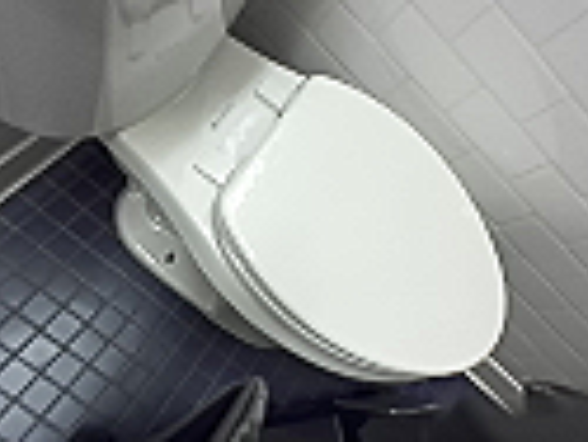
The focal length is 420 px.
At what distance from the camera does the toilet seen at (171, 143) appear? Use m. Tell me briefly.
Measured from the camera, the toilet seen at (171, 143) is 0.47 metres away.
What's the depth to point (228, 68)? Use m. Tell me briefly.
The distance between the lens and point (228, 68) is 0.54 metres.
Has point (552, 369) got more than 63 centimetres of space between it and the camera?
yes
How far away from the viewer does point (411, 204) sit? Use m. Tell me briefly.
Measured from the camera, point (411, 204) is 0.58 metres away.
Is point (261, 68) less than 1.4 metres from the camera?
yes
